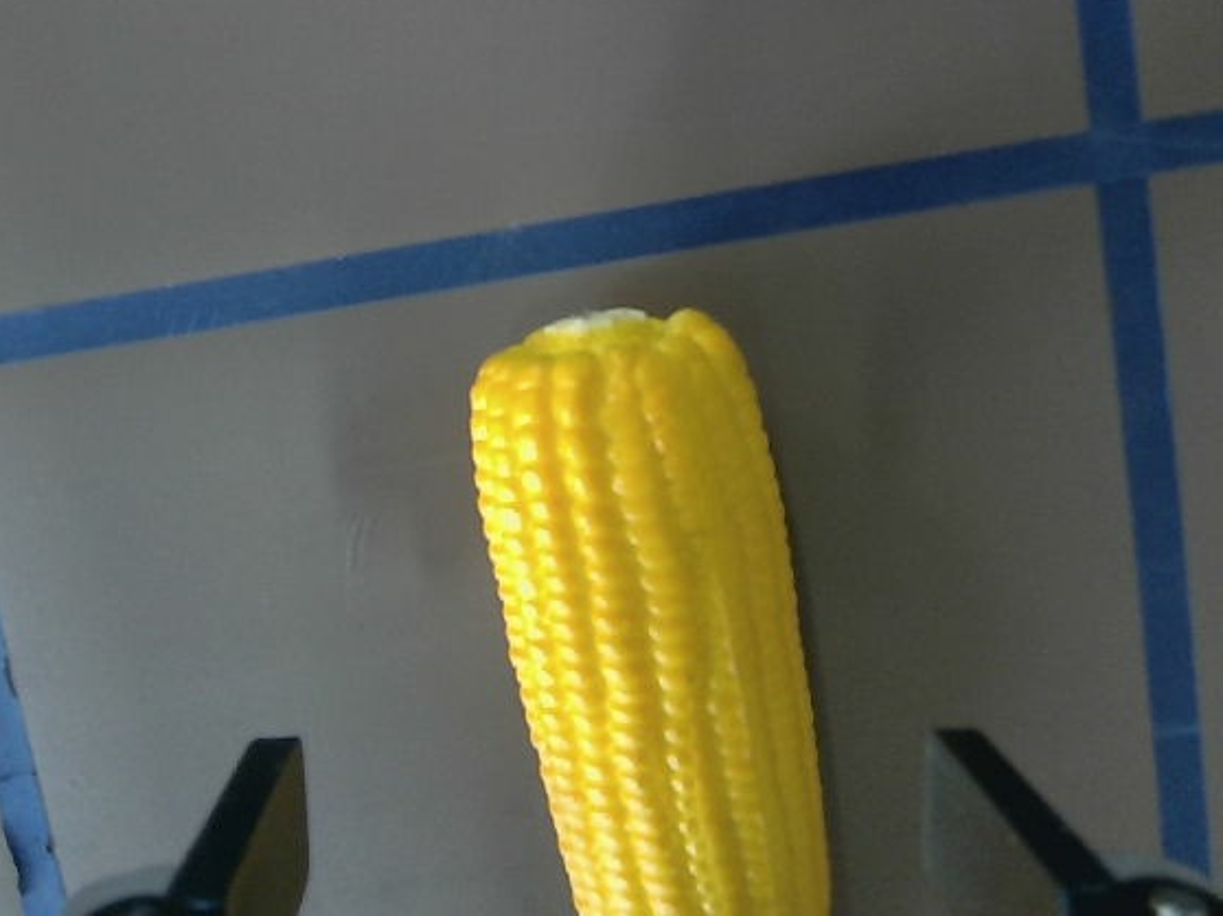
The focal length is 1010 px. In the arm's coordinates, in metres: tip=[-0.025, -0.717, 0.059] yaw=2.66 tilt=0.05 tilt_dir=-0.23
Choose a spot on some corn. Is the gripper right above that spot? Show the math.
Corn: at (632, 509)
Spot straight below the gripper: (604, 727)
Error right in the picture ≈ 0.005 m
Error up in the picture ≈ 0.038 m
Picture right, in the arm's axes = (cos(yaw), sin(yaw)) = (cos(2.66), sin(2.66)) = (-0.886, 0.463)
Picture up, in the arm's axes = (-sin(yaw), cos(yaw)) = (-0.463, -0.886)
Move = error right × picture right + error up × picture up = 0.005 × (-0.886, 0.463) + 0.038 × (-0.463, -0.886) = (-0.022, -0.031) m
Target = tip + move = (-0.025, -0.717) + (-0.022, -0.031) = (-0.047, -0.748) m
Distance to move = √((-0.022)² + (-0.031)²) = 0.038 m
Lined up (within 0.02 m)? 0.038 ≥ 0.02, so no
